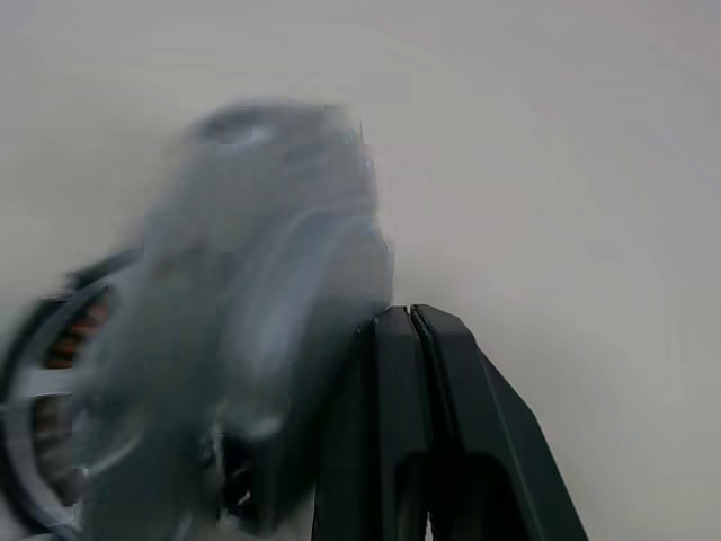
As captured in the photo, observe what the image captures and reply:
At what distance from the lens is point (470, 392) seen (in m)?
0.063

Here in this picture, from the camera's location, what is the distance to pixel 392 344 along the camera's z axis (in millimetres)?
70

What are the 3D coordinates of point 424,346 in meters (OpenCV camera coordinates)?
(0.011, 0.012, 0.074)

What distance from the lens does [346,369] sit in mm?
70

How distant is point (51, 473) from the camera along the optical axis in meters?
0.107

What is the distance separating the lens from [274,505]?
0.066 m

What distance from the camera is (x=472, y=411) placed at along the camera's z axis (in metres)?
0.061

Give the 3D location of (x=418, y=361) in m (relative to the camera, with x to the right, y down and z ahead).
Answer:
(0.009, 0.014, 0.070)

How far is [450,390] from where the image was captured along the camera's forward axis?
63 millimetres

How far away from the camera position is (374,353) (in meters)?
0.069

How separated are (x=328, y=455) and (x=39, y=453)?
96 mm

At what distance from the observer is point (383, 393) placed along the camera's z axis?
6.2 cm

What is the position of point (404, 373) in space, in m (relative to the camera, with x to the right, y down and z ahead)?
(0.007, 0.015, 0.066)
